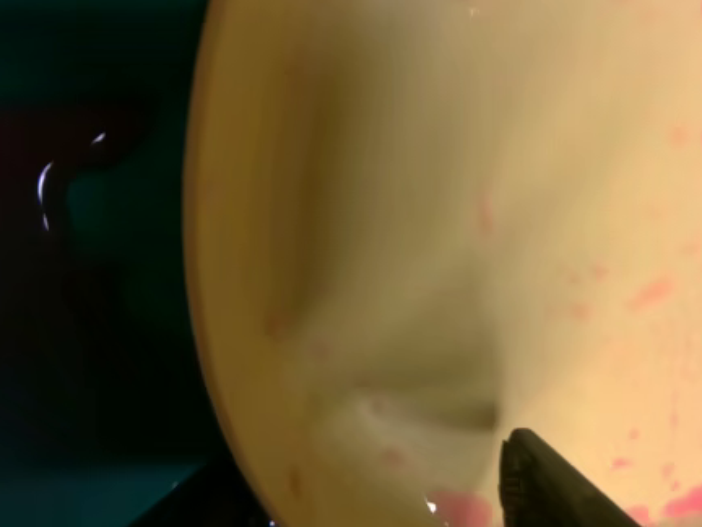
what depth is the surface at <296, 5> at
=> Looks like 76 millimetres.
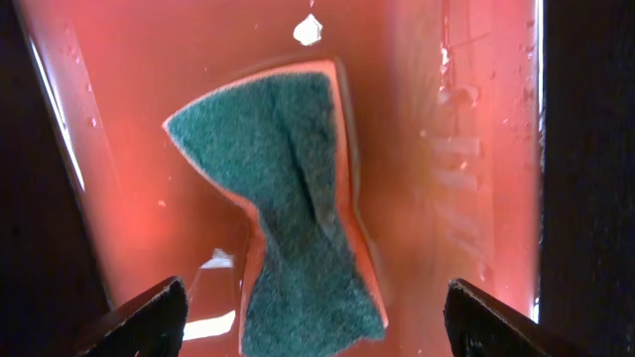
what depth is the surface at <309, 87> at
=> Looks like 91 millimetres.
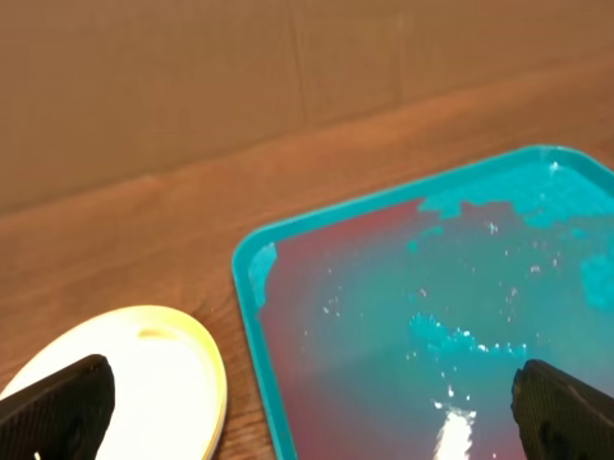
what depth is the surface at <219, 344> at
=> Looks like 366 millimetres.
